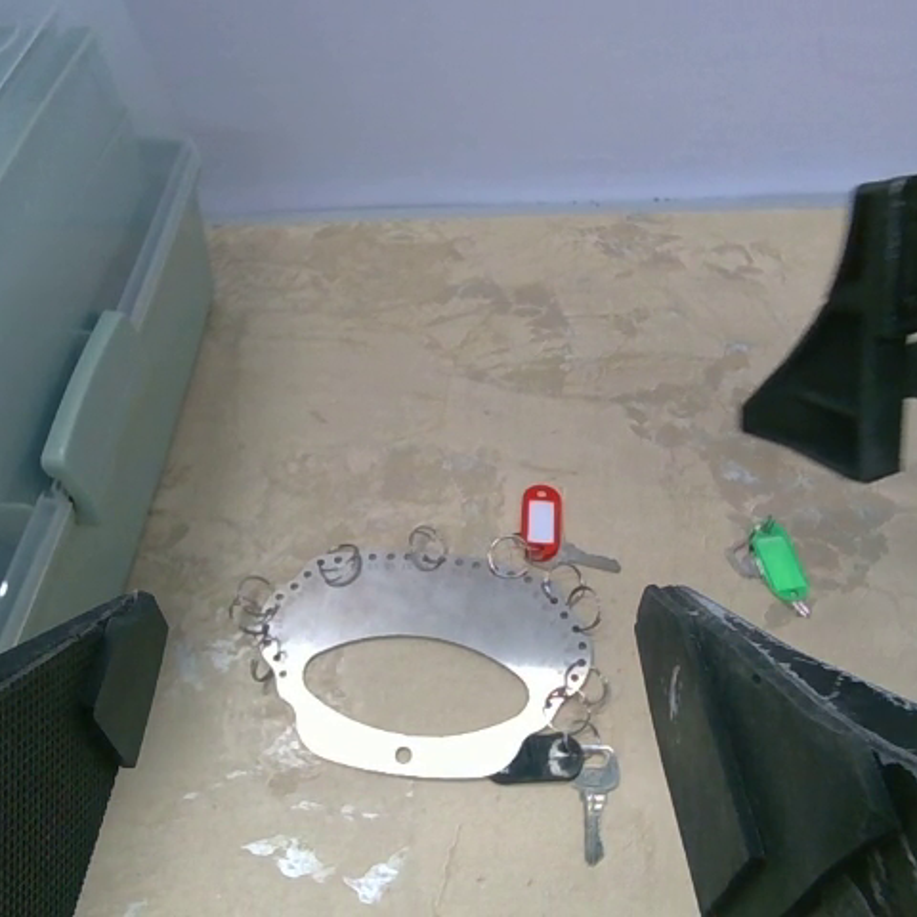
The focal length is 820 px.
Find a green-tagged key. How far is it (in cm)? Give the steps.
Location: (765, 558)
Endpoints: (747, 536), (809, 592)
Size in the image = sqrt((809 - 747)^2 + (592 - 536)^2) = 84 px
True size: about 4.3 cm
Depth = focal length * true size / size in the image = 820 * 4.3 / 84 = 42.0 cm
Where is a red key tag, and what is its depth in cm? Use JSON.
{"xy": [539, 507], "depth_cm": 47.1}
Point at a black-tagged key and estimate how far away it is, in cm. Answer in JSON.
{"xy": [551, 755], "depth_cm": 39.4}
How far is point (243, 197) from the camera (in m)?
0.64
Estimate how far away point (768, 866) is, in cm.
9.1
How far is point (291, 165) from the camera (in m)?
0.63
